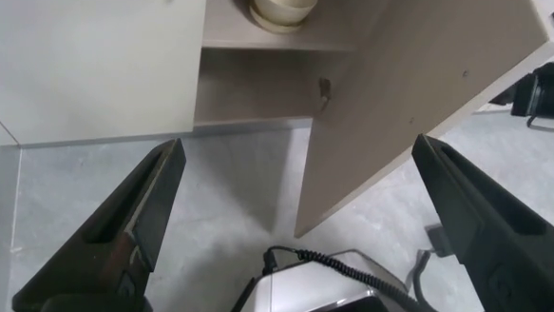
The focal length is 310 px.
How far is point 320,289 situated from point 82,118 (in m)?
0.652

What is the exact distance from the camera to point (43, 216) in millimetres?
762

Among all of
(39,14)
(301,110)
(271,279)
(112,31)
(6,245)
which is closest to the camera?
(39,14)

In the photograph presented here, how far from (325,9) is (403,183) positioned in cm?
69.2

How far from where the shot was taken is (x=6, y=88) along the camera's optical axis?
0.578m

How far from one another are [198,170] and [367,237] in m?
0.581

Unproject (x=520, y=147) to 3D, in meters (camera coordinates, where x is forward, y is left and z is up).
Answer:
(1.454, -1.161, 0.038)

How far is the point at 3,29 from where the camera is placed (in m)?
0.479

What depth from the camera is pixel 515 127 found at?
1512 mm

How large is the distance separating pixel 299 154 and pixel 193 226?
428 mm

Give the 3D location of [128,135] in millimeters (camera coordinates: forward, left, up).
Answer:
(817, 393, 54)

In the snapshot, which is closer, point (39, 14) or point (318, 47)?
point (39, 14)

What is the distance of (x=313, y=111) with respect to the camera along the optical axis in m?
0.974

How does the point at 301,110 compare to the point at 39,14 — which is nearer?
the point at 39,14

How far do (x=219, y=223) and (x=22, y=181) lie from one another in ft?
1.685

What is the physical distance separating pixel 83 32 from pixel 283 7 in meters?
0.377

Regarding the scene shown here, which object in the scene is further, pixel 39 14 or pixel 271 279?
pixel 271 279

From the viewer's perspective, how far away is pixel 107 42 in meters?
0.551

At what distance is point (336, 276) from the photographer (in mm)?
644

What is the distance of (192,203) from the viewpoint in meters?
0.892

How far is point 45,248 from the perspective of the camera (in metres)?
0.734

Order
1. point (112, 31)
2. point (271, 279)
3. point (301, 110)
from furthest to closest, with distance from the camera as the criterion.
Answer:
1. point (301, 110)
2. point (271, 279)
3. point (112, 31)

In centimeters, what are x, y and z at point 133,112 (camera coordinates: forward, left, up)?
(74.2, 34.5, 10.3)
